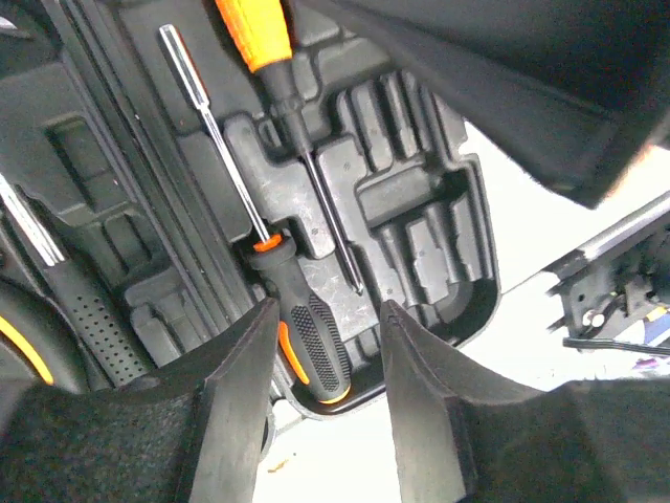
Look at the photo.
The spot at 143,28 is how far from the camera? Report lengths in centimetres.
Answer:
It's about 16.7 cm away.
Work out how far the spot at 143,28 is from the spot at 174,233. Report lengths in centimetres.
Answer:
Somewhere around 8.6 cm.
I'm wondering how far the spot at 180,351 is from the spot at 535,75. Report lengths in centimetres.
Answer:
Somewhere around 19.4 cm.
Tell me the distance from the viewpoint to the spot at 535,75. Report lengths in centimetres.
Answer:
Maybe 6.1 cm.
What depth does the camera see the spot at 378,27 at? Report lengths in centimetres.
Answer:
The spot at 378,27 sits about 7.4 cm away.
